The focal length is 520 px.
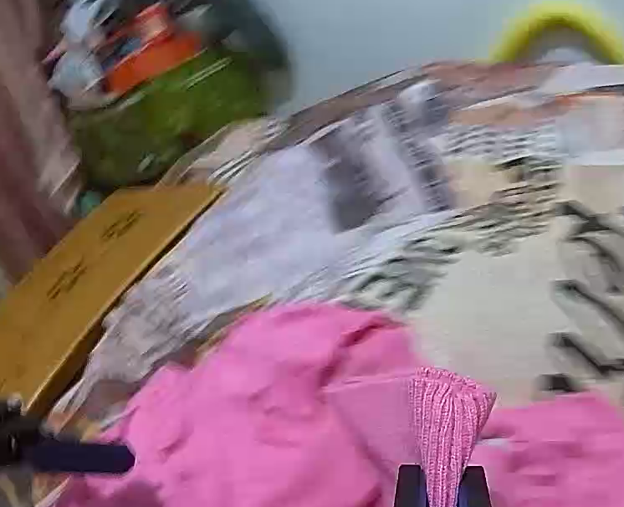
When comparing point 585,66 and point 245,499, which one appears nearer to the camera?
point 245,499

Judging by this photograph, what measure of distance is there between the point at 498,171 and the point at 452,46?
101.3 cm

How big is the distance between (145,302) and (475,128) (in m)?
0.402

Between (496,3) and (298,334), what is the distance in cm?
126.2

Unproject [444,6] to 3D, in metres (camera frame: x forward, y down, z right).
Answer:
(1.300, -0.706, 0.323)

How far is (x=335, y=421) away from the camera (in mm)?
268

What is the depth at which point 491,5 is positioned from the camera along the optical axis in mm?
1225

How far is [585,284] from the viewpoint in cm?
32.4

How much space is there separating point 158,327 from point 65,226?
1.377 metres

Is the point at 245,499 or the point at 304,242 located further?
the point at 304,242

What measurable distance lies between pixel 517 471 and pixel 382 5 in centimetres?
144.2

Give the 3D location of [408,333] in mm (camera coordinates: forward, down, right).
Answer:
(284, 45, 54)

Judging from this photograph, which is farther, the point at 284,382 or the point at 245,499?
the point at 284,382

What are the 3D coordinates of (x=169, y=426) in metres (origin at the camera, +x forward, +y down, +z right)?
(0.294, 0.099, -0.090)

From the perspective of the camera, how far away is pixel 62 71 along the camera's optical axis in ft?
5.479

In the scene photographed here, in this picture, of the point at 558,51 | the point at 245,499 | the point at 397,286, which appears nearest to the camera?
the point at 245,499

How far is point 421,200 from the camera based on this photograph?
0.551 metres

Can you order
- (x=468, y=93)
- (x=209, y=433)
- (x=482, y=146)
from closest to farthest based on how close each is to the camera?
(x=209, y=433) → (x=482, y=146) → (x=468, y=93)

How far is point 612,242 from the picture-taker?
13.81 inches

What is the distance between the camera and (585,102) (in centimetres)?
48.6

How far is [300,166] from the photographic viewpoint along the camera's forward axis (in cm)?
66.3

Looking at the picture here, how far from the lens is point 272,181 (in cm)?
65.6

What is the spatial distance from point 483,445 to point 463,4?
1334 millimetres
